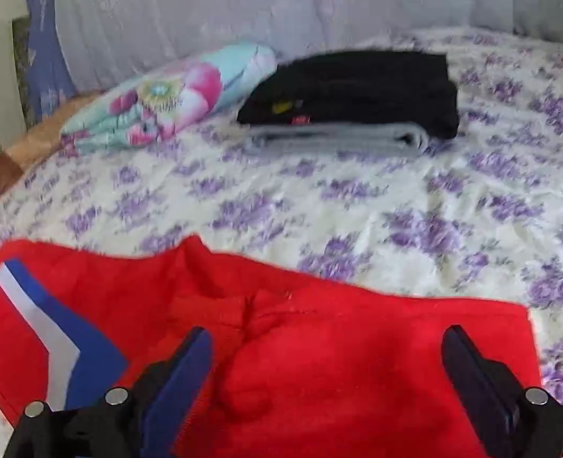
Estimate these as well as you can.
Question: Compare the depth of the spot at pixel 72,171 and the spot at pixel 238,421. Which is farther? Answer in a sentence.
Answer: When the spot at pixel 72,171 and the spot at pixel 238,421 are compared by camera distance, the farther is the spot at pixel 72,171.

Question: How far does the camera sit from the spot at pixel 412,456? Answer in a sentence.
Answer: The camera sees the spot at pixel 412,456 at a depth of 9.2 centimeters.

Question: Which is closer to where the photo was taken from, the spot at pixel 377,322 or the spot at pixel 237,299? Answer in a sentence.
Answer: Weighing the spot at pixel 377,322 against the spot at pixel 237,299 for camera distance, the nearer is the spot at pixel 377,322.

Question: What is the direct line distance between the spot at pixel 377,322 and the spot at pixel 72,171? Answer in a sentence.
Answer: A string stretched from the spot at pixel 377,322 to the spot at pixel 72,171 would measure 60.8 centimeters.

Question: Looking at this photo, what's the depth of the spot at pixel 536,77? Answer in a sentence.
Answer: Relative to the camera, the spot at pixel 536,77 sits at a depth of 40.4 centimeters.

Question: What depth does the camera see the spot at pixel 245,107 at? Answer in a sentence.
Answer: In this image, the depth of the spot at pixel 245,107 is roughly 41.2 centimeters.

